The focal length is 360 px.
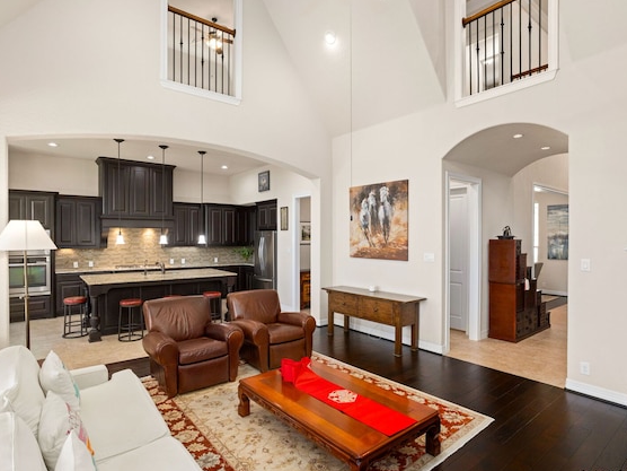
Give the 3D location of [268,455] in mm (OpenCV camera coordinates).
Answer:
(-314, 1557, 2553)

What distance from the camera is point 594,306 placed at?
3.46 m

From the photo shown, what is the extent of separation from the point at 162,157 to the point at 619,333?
301 inches

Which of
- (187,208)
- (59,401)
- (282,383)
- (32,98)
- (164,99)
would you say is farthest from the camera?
(187,208)

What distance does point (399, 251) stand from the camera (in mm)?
5249

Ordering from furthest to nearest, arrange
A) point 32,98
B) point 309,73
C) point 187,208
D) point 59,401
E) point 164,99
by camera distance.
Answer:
1. point 187,208
2. point 309,73
3. point 164,99
4. point 32,98
5. point 59,401

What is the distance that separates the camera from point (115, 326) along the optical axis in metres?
5.84

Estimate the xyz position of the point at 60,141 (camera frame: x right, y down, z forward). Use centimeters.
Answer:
(-442, -164, 636)

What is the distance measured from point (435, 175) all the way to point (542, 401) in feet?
9.22

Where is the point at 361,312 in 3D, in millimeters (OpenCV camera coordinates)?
(702, 1119, 5251)

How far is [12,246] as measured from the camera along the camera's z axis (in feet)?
11.2

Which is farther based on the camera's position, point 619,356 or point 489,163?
point 489,163

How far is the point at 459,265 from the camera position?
230 inches

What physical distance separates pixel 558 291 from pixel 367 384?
28.6 feet

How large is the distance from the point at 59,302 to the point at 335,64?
22.1 feet

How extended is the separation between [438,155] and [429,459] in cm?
356

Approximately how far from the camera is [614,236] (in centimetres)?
334

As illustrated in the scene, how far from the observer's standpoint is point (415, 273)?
5074 millimetres

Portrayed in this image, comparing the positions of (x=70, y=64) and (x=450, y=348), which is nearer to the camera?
(x=70, y=64)

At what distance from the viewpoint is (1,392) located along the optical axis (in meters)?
1.71

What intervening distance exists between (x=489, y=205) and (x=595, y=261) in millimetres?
2260

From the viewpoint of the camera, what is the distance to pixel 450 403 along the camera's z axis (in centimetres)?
332
